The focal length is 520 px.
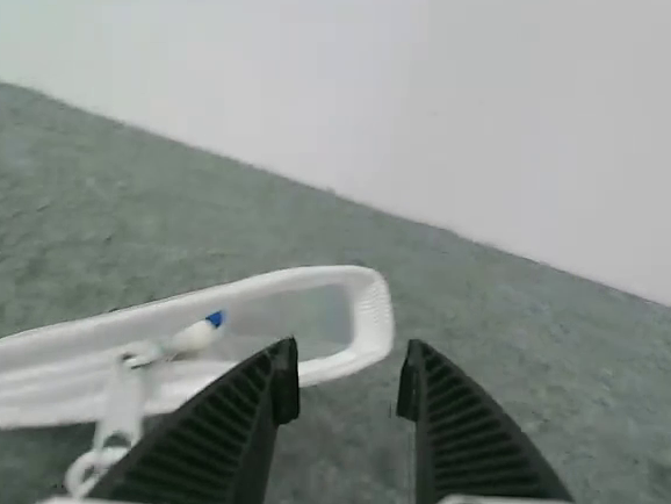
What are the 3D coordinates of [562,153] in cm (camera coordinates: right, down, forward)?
(21.8, -9.4, 49.8)

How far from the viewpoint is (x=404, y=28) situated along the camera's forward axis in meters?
0.463

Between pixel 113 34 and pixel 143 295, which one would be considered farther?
pixel 113 34

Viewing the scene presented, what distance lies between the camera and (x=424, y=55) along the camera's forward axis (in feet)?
1.551

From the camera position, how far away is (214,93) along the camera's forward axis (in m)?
0.527

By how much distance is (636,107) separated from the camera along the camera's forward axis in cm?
46.2

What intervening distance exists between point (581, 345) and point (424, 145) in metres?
0.236

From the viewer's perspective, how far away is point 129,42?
509 mm

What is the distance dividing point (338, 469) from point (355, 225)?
0.264 m

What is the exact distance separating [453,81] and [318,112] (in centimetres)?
13.3

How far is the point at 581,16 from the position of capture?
1.416ft

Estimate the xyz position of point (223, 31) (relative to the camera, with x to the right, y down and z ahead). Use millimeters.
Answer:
(-104, -205, 490)

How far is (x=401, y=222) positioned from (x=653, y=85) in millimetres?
256

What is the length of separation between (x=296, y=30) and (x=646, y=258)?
421 mm

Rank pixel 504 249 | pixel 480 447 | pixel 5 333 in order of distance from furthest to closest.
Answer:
pixel 504 249, pixel 5 333, pixel 480 447

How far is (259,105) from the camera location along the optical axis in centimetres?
52.6

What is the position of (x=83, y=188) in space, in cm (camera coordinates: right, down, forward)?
(-21.3, -5.3, 44.8)

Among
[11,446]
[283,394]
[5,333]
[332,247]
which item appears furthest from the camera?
[332,247]

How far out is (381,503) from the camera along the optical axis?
293mm

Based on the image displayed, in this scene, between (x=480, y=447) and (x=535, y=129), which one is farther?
(x=535, y=129)

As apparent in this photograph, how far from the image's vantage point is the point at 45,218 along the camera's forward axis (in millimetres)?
406

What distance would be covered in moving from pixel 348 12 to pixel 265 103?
0.121 meters

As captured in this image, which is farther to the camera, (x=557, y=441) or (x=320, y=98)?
(x=320, y=98)
